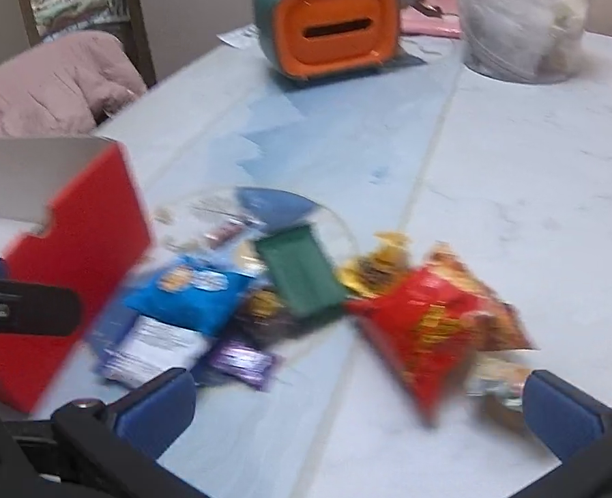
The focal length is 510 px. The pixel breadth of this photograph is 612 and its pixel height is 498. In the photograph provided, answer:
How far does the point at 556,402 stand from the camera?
4.04 inches

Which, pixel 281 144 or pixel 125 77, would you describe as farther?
pixel 125 77

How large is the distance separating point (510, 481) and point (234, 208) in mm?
351

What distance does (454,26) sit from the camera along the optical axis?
84.7 cm

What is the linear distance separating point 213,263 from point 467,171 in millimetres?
270

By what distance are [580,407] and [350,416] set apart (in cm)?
22.7

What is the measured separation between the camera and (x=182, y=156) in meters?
0.593

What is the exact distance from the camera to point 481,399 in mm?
299

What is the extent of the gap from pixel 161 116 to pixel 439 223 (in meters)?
0.447

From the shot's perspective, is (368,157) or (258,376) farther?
(368,157)

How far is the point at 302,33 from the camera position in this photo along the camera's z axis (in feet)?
2.137

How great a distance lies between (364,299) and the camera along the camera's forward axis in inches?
13.42

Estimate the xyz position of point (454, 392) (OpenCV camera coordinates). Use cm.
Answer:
(9.4, 9.2, 30.7)

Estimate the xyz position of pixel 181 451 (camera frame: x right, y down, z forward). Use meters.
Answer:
(-0.081, 0.127, 0.299)

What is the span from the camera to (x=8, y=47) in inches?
72.90

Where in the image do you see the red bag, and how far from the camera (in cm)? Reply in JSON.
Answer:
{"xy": [432, 328], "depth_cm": 28.2}

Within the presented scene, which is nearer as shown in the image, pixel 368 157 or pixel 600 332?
pixel 600 332

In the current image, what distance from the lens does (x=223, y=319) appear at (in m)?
0.347
